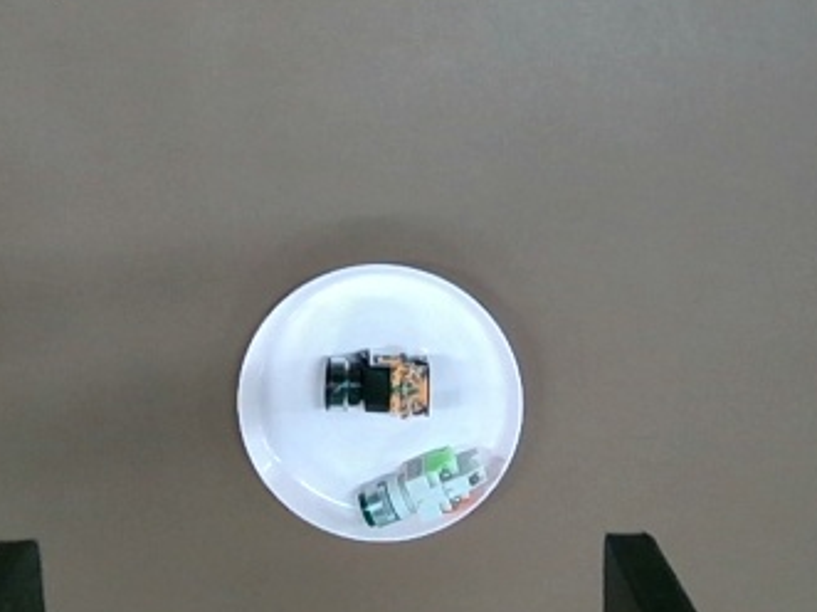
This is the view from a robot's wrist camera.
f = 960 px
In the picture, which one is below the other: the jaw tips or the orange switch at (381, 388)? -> The jaw tips appear below the orange switch at (381, 388) in the picture.
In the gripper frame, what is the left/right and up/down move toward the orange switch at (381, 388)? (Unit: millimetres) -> Go 12 millimetres to the right and 104 millimetres down.
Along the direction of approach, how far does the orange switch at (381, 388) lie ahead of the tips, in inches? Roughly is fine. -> Close to 17 inches.
